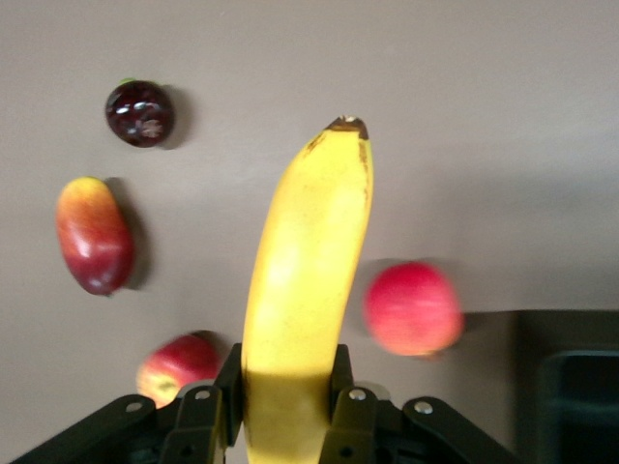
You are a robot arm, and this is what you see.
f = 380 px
I need to know which of the spot at pixel x=330, y=173 and the spot at pixel x=524, y=78 is farther from the camera.
(a) the spot at pixel x=524, y=78
(b) the spot at pixel x=330, y=173

a

Not the pixel distance, the real one: how far is the spot at pixel x=40, y=246 from the spot at pixel x=24, y=44?
(a) 13.4 centimetres
(b) 22.1 centimetres
(c) 59.8 centimetres
(d) 36.3 centimetres

b

What is the direct line distance between the spot at pixel x=330, y=173 and the spot at pixel x=51, y=135?
(a) 108.9 centimetres
(b) 67.9 centimetres
(c) 42.3 centimetres

c

How far from the spot at pixel x=524, y=78 is the spot at pixel x=211, y=33?
(a) 28.5 centimetres
(b) 15.3 centimetres

a

What's the camera depth reading for the spot at pixel x=51, y=135?
(a) 13.6 centimetres
(b) 41.1 centimetres
(c) 28.4 centimetres
(d) 19.7 centimetres

b

What distance is the spot at pixel x=211, y=33 from the camera at?
(a) 65.9 centimetres
(b) 35.7 centimetres

b

